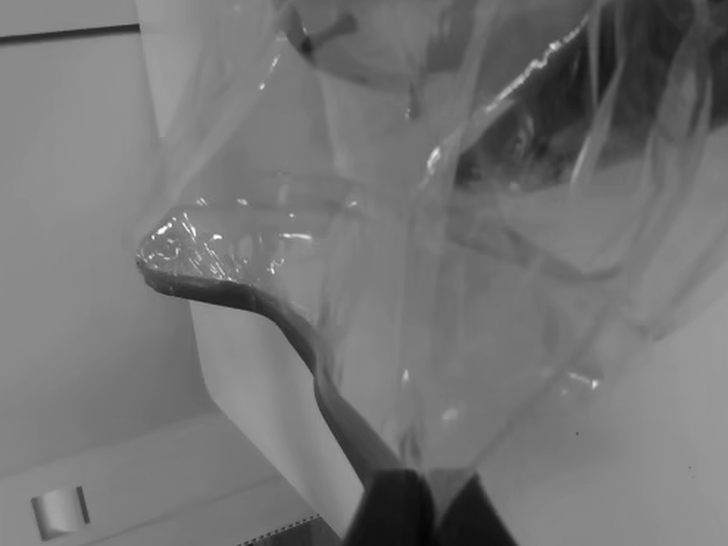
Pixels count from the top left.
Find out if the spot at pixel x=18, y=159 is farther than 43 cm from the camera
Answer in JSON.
{"value": true}
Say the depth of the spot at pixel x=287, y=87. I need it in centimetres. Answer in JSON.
{"value_cm": 46.7}
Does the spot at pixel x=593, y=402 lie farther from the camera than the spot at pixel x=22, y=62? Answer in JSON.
{"value": false}
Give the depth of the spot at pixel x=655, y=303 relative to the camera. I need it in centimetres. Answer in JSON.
{"value_cm": 27.0}
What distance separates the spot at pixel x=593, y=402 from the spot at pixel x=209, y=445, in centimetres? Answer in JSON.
{"value_cm": 100.9}
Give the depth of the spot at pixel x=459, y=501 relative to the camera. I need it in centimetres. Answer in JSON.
{"value_cm": 10.3}
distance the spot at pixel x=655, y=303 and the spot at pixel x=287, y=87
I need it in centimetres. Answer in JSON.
{"value_cm": 25.8}
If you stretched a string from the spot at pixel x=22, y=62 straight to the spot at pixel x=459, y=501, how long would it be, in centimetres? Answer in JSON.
{"value_cm": 65.8}
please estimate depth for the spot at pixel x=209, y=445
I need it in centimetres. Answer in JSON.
{"value_cm": 124.8}
